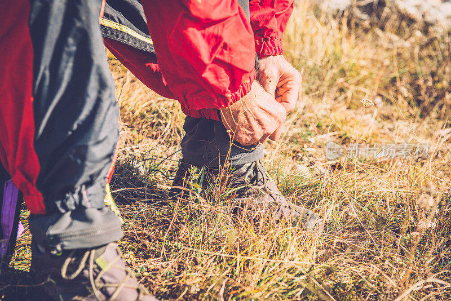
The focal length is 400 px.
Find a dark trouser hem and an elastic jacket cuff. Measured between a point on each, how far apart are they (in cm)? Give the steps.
Dark trouser hem: at (75, 229), depth: about 58.9 cm
Elastic jacket cuff: at (268, 46), depth: about 79.9 cm
Gap in the image plane: about 44.4 cm
Depth gap = 79.9 - 58.9 = 21.0 cm
Total distance = sqrt(gap in the image plane^2 + depth gap^2) = sqrt(44.4^2 + 21.0^2) = 49.1 cm
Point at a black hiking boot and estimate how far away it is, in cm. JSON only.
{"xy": [247, 191], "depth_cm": 81.1}
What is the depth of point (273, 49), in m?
0.801
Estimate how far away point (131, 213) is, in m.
0.810
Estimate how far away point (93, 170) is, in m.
0.588
